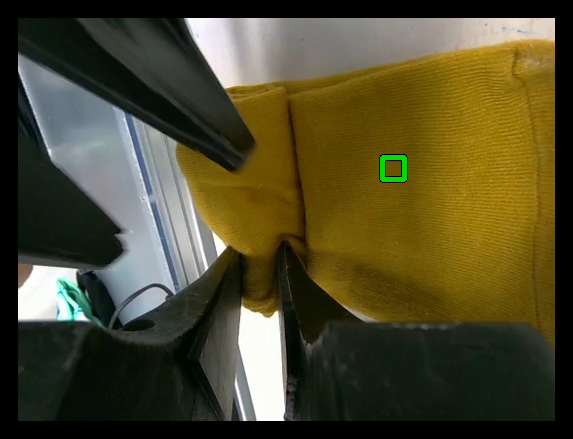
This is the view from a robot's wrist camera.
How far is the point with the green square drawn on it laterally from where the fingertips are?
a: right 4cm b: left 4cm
a

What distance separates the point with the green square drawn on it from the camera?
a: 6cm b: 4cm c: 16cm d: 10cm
d

